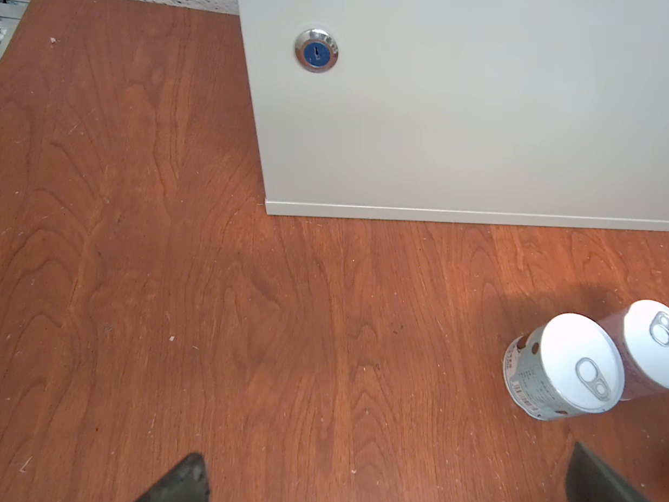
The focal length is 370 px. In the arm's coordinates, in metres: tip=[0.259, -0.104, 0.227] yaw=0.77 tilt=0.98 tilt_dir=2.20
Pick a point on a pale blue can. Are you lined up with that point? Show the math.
Pale blue can: pixel (570, 365)
Going straight down, the gripper lands at: (325, 473)
Gap right in the picture ≈ 0.188 m
Gap up in the picture ≈ 0.070 m
Picture right, in the arm's axes = (cos(yaw), sin(yaw)) = (cos(0.77), sin(0.77)) = (0.718, 0.696)
Picture up, in the arm's axes = (-sin(yaw), cos(yaw)) = (-0.696, 0.718)
Move = gap right * picture right + gap up * picture up = 0.188 * (0.718, 0.696) + 0.070 * (-0.696, 0.718) = (0.086, 0.181) m
New position = tip + move = (0.259, -0.104) + (0.086, 0.181) = (0.345, 0.077) m
Distance to move = sqrt(0.086^2 + 0.181^2) = 0.200 m
Lined up (within 0.02 m)? 0.200 >= 0.02, so no
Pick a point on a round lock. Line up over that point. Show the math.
Round lock: pixel (316, 50)
Going straight down, the gripper lands at: (325, 473)
Gap right in the picture ≈ -0.034 m
Gap up in the picture ≈ 0.210 m
Picture right, in the arm's axes = (cos(yaw), sin(yaw)) = (cos(0.77), sin(0.77)) = (0.718, 0.696)
Picture up, in the arm's axes = (-sin(yaw), cos(yaw)) = (-0.696, 0.718)
Move = gap right * picture right + gap up * picture up = -0.034 * (0.718, 0.696) + 0.210 * (-0.696, 0.718) = (-0.171, 0.127) m
New position = tip + move = (0.259, -0.104) + (-0.171, 0.127) = (0.088, 0.023) m
Distance to move = sqrt((-0.171)^2 + 0.127^2) = 0.213 m
Lined up before moving (within 0.02 m)? 0.213 >= 0.02, so no
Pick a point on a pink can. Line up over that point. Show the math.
Pink can: pixel (660, 345)
Going straight down, the gripper lands at: (325, 473)
Gap right in the picture ≈ 0.283 m
Gap up in the picture ≈ 0.091 m
Picture right, in the arm's axes = (cos(yaw), sin(yaw)) = (cos(0.77), sin(0.77)) = (0.718, 0.696)
Picture up, in the arm's axes = (-sin(yaw), cos(yaw)) = (-0.696, 0.718)
Move = gap right * picture right + gap up * picture up = 0.283 * (0.718, 0.696) + 0.091 * (-0.696, 0.718) = (0.140, 0.262) m
New position = tip + move = (0.259, -0.104) + (0.140, 0.262) = (0.399, 0.158) m
Distance to move = sqrt(0.140^2 + 0.262^2) = 0.297 m
Lined up before moving (within 0.02 m)? 0.297 >= 0.02, so no
